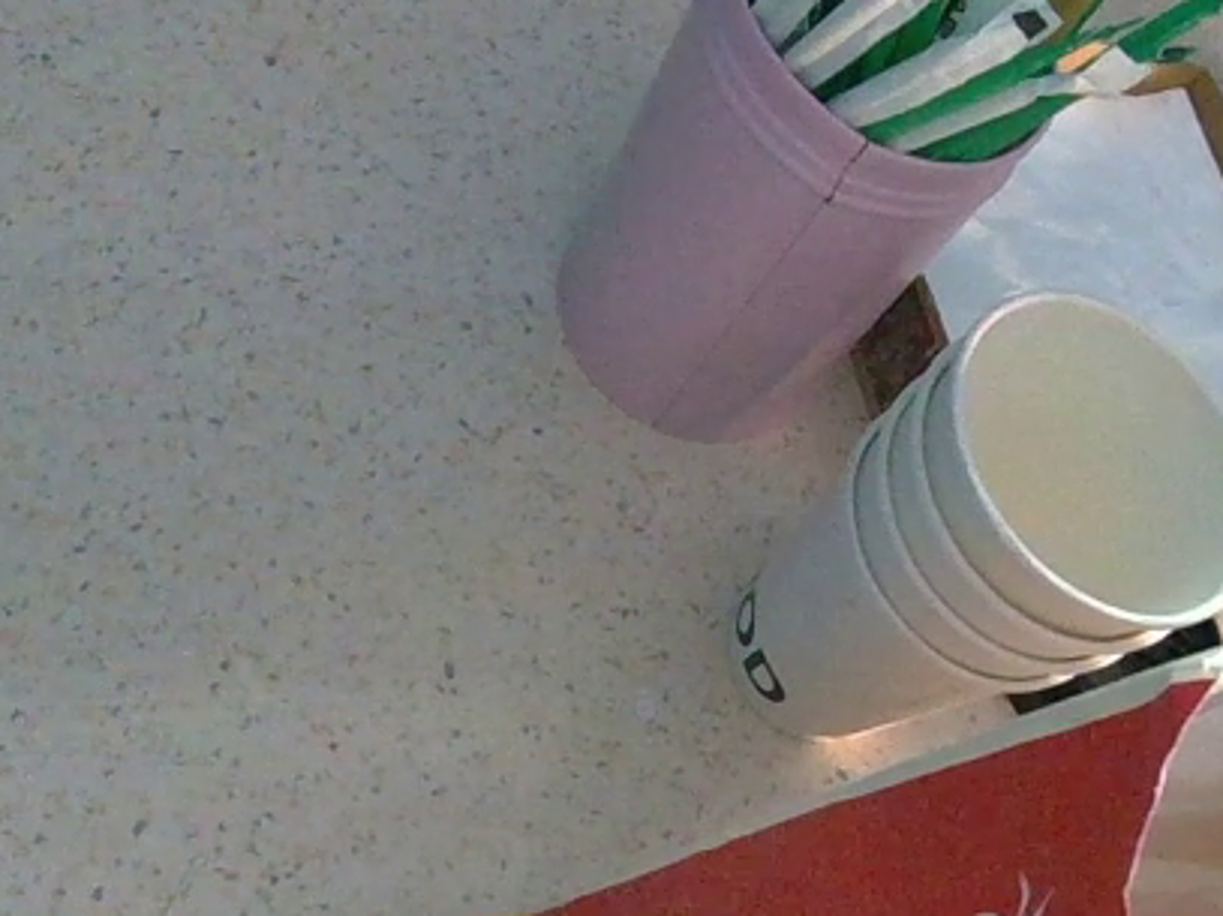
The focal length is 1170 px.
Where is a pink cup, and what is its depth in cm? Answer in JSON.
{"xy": [749, 235], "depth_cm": 33.0}
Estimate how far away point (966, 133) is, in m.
0.292
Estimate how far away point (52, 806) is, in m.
0.304
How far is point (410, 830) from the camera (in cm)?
33.7
